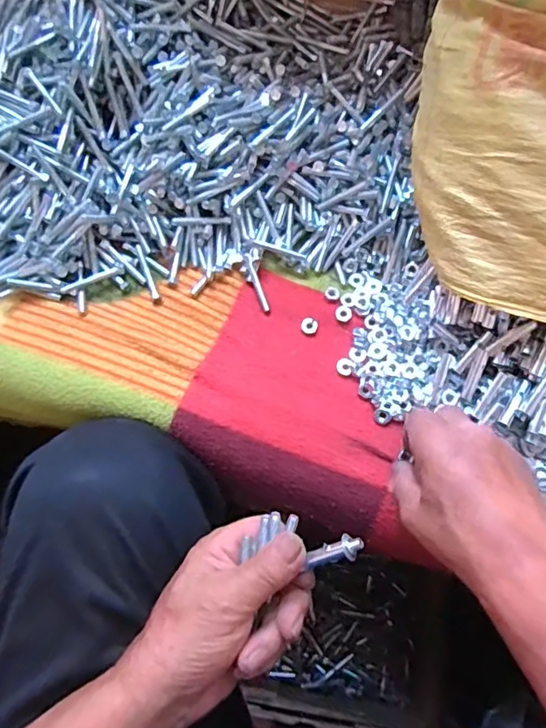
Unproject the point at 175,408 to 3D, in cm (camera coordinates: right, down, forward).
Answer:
(-7.8, 3.5, 45.4)

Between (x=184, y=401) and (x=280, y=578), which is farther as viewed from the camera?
(x=184, y=401)

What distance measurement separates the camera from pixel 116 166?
511 millimetres

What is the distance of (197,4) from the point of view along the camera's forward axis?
49.9 centimetres

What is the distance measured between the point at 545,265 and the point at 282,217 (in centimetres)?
24.0

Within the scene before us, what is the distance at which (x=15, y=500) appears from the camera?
15.86 inches

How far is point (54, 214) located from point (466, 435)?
0.401 meters

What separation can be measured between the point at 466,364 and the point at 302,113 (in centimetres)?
27.5

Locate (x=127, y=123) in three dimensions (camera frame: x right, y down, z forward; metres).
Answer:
(-0.138, -0.231, 0.513)

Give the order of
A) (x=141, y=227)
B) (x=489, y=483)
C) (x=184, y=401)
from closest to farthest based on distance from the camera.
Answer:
(x=489, y=483) → (x=184, y=401) → (x=141, y=227)

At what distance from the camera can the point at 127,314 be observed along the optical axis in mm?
498

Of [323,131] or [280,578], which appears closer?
[280,578]

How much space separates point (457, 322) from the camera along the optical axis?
1.442 ft

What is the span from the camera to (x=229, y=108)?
495 millimetres

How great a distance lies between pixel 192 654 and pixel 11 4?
0.583 meters

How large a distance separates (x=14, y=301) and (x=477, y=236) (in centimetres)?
40.1

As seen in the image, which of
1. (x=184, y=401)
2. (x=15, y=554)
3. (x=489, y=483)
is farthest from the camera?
(x=184, y=401)

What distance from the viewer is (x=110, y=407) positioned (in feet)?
1.515

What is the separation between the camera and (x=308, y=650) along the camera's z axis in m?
0.701

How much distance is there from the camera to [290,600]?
36.0cm

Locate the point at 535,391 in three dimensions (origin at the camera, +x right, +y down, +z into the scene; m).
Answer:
(0.208, 0.021, 0.414)

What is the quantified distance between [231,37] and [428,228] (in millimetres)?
281
